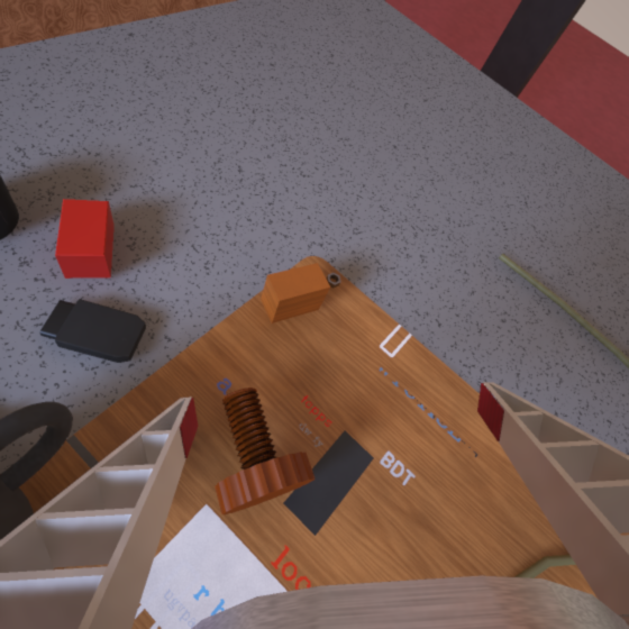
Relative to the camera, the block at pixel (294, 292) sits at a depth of 266 mm.
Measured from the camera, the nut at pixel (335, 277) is 315 mm away.
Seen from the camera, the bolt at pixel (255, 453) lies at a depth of 209 mm.
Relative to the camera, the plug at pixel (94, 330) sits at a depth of 244 mm.
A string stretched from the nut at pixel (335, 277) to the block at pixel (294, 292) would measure 58 mm.
